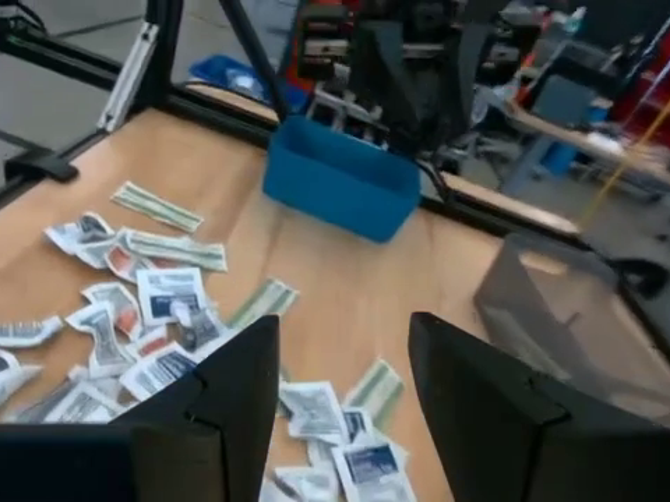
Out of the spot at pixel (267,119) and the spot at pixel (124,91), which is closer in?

The spot at pixel (124,91).

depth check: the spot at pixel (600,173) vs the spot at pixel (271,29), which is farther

The spot at pixel (600,173).

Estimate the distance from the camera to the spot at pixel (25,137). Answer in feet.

6.0 ft.

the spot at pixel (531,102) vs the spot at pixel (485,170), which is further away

The spot at pixel (485,170).

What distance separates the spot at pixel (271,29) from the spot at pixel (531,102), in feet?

4.5 ft.

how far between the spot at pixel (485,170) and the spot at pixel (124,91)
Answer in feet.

10.6 ft.

